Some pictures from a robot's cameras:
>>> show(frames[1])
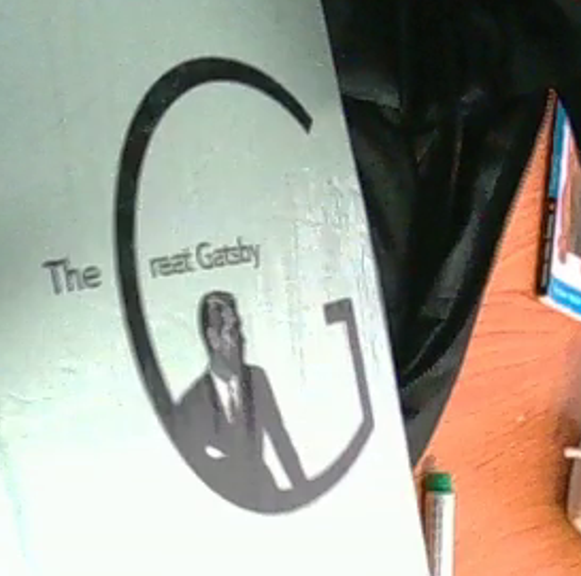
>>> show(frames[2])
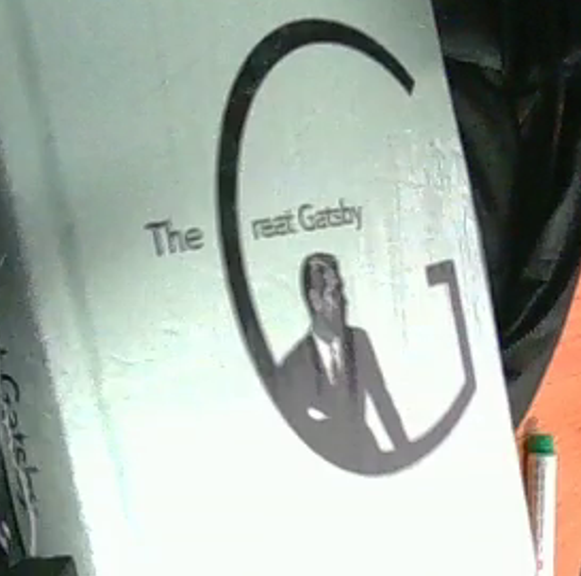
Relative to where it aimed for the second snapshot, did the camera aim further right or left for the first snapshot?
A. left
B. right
B
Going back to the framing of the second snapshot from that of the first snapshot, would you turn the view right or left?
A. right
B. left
B
